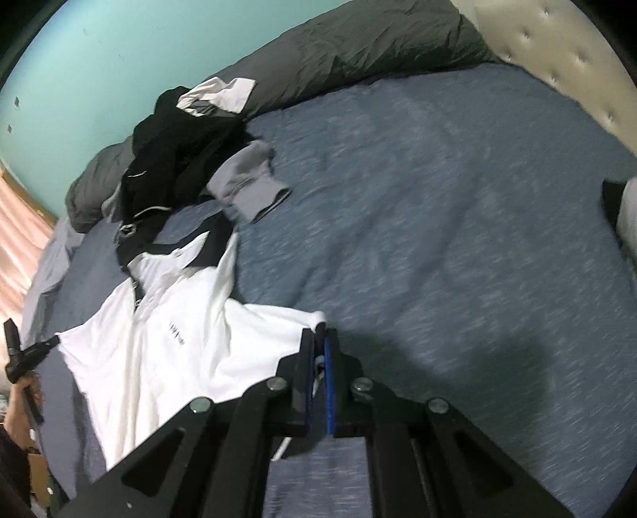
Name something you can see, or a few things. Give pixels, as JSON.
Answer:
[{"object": "tufted cream headboard", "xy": [557, 48]}]

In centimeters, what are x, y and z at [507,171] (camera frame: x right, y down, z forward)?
(23.9, -13.0, 22.3)

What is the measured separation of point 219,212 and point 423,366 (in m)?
0.327

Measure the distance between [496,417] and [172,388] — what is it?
0.314 metres

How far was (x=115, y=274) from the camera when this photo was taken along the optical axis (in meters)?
0.431

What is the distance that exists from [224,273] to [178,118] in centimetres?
53.0

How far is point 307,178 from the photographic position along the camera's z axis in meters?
0.341

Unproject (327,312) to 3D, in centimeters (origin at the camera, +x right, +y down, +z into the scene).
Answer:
(0.7, 3.4, 22.0)

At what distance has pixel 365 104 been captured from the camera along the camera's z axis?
42.6cm

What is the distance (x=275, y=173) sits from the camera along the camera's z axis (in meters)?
0.381

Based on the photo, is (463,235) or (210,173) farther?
(210,173)

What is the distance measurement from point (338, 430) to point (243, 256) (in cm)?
26.9

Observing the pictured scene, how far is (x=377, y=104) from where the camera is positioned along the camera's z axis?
1.339ft

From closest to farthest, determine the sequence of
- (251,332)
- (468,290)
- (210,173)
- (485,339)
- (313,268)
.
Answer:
(485,339) < (468,290) < (251,332) < (313,268) < (210,173)

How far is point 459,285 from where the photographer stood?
188 mm

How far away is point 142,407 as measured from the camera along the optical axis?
0.721 ft

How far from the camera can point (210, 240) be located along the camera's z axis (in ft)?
1.017

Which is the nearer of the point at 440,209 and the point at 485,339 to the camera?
the point at 485,339
